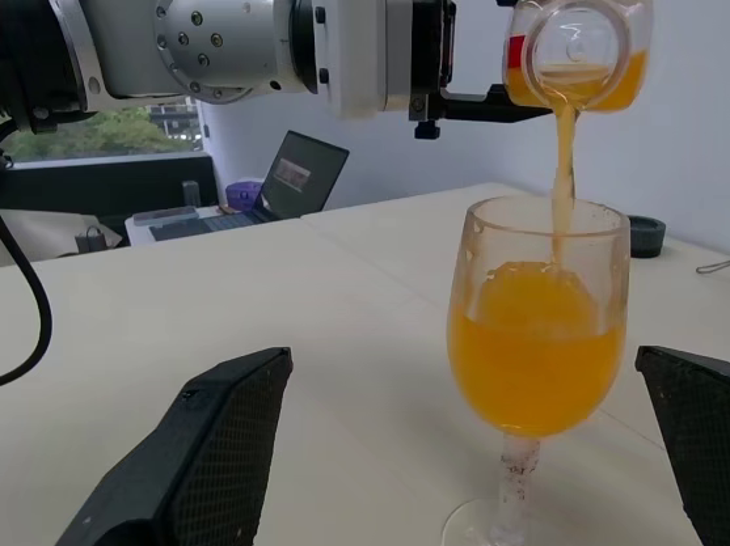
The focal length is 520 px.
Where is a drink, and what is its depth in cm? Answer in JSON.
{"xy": [534, 359], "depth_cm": 18.7}
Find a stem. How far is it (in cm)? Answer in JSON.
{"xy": [507, 533], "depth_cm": 26.2}
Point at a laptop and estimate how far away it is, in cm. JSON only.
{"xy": [304, 173], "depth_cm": 118.3}
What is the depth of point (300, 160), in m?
1.212
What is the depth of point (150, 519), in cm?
5.6
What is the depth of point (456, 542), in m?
0.265
